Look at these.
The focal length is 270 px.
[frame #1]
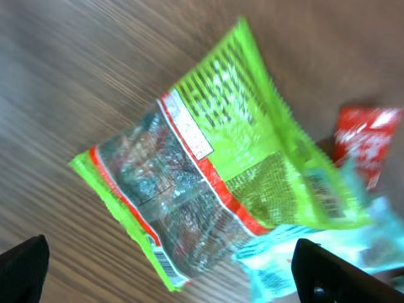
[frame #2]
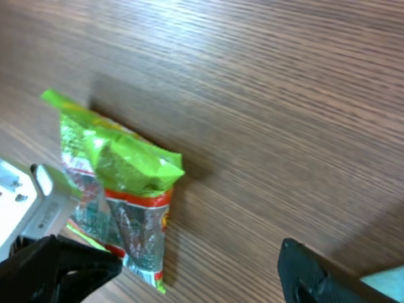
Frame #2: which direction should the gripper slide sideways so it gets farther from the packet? Right
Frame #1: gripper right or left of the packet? Left
